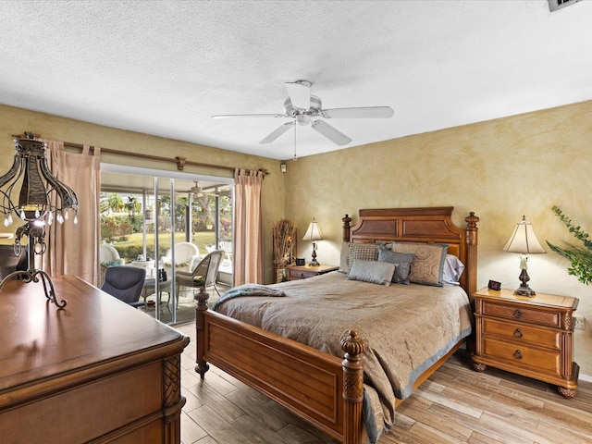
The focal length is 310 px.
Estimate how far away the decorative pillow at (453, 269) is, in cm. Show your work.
Edges: (454, 255), (448, 283)
Physical size ≈ 32.4 cm
Size in pixels = √((454 − 448)² + (283 − 255)²) = 29 px
Depth = focal length × physical size ÷ size in pixels = 310 × 32.4 ÷ 29 = 346.3 cm
